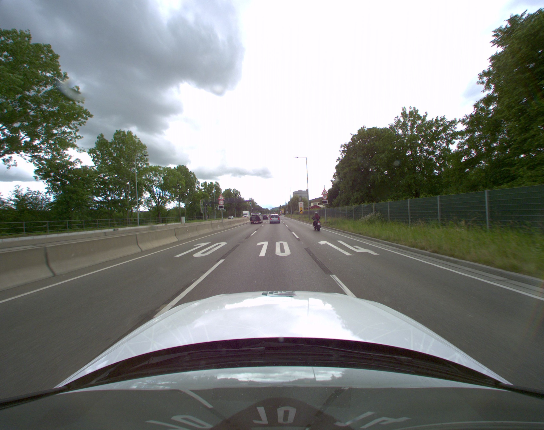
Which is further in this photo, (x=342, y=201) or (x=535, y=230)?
(x=342, y=201)

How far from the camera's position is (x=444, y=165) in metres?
21.8

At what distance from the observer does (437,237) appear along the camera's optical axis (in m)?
7.98

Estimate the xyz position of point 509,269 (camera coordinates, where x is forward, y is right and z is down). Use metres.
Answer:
(4.71, 5.40, 1.27)

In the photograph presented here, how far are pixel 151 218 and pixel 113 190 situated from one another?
22749mm

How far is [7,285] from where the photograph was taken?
446 cm

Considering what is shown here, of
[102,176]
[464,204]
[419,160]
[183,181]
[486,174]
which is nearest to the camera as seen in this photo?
[464,204]

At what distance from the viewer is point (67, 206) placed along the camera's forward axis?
26082mm

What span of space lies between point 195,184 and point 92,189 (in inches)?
1290

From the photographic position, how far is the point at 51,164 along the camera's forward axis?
82.9ft

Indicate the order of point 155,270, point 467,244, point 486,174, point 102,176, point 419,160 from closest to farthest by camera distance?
point 155,270 → point 467,244 → point 486,174 → point 419,160 → point 102,176

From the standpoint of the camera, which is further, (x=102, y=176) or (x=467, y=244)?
(x=102, y=176)

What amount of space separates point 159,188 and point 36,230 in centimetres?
2562

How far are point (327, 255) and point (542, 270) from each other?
4.88 m

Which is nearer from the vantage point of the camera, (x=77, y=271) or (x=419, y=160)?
(x=77, y=271)

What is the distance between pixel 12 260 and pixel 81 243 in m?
1.72

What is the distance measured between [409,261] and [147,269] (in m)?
7.72

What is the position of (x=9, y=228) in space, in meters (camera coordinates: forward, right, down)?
(22.86, -29.89, 1.63)

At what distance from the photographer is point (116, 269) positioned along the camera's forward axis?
5.92 m

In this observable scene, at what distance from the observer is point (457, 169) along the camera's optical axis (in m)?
16.9

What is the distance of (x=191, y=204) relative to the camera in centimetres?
7056

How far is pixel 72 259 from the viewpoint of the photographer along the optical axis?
6.01 metres

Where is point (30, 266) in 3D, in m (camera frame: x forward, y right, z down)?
(4.99, -6.03, 1.27)
